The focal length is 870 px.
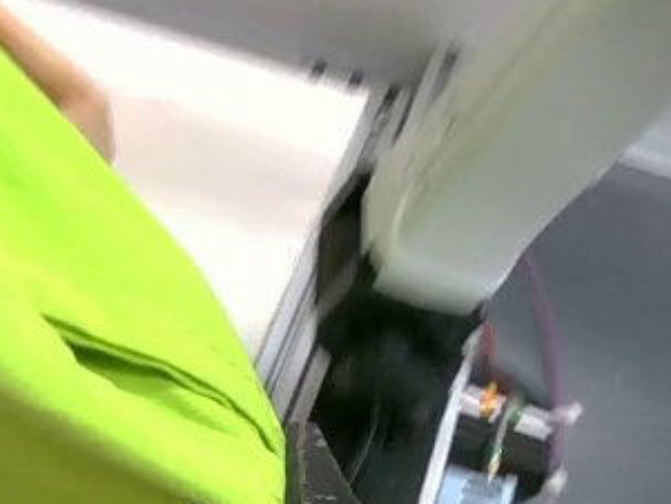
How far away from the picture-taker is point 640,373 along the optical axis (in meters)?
0.531

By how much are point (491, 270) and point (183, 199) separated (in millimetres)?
277

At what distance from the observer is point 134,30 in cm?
66.1

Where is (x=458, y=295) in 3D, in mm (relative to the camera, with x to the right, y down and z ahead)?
(49, 18, 355)

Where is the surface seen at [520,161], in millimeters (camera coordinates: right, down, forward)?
(61, -30, 300)

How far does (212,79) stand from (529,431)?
336 millimetres

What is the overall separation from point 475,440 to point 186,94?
0.318 meters

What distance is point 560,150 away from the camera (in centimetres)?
29.4

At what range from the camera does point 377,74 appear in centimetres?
69.7

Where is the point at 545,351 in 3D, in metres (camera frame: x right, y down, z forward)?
(0.125, 0.060, 0.529)

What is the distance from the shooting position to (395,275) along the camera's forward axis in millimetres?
351

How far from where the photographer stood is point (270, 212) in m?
0.569

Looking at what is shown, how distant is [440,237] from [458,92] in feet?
0.174

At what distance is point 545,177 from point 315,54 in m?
0.424

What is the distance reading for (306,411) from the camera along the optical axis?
1.575 feet

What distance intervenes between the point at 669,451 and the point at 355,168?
273 millimetres

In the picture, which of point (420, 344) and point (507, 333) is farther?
point (507, 333)

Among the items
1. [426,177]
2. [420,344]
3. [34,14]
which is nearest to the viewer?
[426,177]

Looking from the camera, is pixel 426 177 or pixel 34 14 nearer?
pixel 426 177

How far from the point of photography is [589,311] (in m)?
0.555

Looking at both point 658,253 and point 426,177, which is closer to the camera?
point 426,177

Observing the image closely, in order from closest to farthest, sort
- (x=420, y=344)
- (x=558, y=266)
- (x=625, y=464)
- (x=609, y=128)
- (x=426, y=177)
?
(x=609, y=128)
(x=426, y=177)
(x=420, y=344)
(x=625, y=464)
(x=558, y=266)

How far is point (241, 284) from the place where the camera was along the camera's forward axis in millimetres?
531
